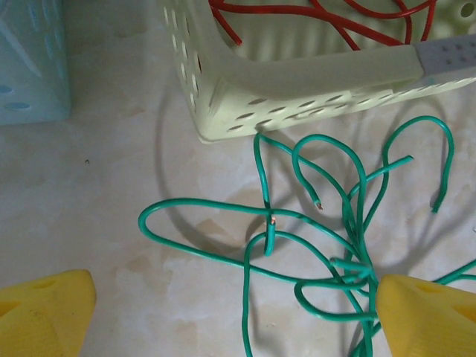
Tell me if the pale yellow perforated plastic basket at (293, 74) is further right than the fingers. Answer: Yep.
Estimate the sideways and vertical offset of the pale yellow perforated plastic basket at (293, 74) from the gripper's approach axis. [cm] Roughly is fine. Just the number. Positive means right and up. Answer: 1, 6
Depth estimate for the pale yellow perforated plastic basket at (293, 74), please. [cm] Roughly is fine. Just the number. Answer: 8
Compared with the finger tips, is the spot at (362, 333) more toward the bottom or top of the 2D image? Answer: Bottom.
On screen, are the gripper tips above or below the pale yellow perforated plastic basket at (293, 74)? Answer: Below.
